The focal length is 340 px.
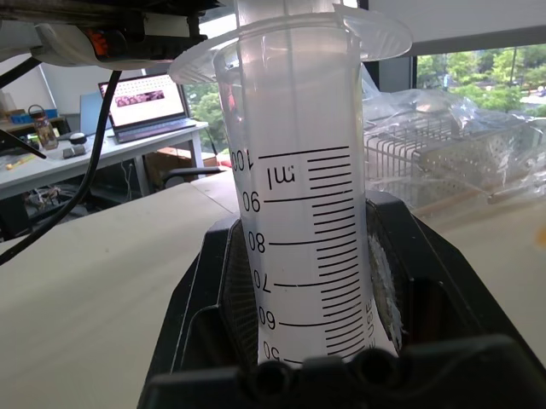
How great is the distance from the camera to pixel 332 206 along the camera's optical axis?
7.7 cm

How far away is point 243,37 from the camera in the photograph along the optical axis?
7.4 centimetres

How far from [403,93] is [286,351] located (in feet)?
1.360

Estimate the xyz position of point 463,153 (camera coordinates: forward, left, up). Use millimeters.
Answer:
(322, -187, 48)

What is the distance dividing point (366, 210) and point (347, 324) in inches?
1.13

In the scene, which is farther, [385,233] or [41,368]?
[41,368]

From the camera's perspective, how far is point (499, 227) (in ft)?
1.095

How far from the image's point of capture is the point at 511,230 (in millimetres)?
332

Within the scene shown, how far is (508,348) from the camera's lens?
0.176 ft

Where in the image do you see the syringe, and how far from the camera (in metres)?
(299, 204), 0.076 metres

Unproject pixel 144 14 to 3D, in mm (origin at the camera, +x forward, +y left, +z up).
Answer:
(133, 49, 75)

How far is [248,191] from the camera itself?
0.266 feet

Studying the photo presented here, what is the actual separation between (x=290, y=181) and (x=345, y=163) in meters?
0.013

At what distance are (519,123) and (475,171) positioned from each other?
0.243 ft

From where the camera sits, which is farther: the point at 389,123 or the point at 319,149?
the point at 389,123

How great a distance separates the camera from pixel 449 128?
34.9 centimetres

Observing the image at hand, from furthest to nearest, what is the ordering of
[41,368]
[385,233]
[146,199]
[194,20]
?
[146,199] → [41,368] → [194,20] → [385,233]

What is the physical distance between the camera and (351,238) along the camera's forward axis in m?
0.080
